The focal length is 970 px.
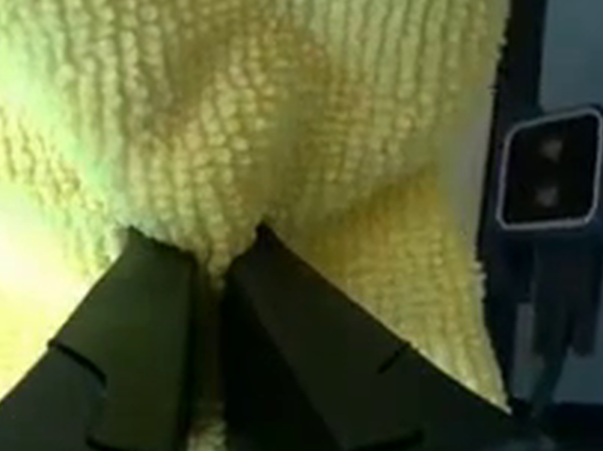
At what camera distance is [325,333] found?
79 mm

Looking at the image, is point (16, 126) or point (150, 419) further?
point (16, 126)

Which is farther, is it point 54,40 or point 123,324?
point 54,40

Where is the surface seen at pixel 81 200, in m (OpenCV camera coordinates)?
(-0.024, -0.003, 0.105)

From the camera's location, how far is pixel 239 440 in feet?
0.29

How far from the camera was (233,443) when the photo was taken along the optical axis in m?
0.09

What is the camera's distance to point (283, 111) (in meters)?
0.11

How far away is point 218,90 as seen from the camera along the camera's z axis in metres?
0.11

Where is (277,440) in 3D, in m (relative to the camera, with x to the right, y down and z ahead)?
(-0.002, 0.016, 0.076)

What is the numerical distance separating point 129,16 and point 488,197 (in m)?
0.32

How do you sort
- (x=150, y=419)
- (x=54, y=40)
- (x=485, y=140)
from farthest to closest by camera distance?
(x=485, y=140) → (x=54, y=40) → (x=150, y=419)

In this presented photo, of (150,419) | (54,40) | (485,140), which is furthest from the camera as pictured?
(485,140)

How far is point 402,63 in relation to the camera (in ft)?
0.39

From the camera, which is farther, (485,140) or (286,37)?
(485,140)

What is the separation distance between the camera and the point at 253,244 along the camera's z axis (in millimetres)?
99

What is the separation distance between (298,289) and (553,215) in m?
0.30

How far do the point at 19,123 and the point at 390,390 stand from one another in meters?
0.05

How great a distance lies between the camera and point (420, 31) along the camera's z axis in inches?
4.65

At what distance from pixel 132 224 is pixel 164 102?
0.54 inches

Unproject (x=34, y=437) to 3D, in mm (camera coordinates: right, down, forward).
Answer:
(-17, 14, 61)

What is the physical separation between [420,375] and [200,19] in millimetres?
50

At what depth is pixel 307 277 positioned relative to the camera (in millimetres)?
92
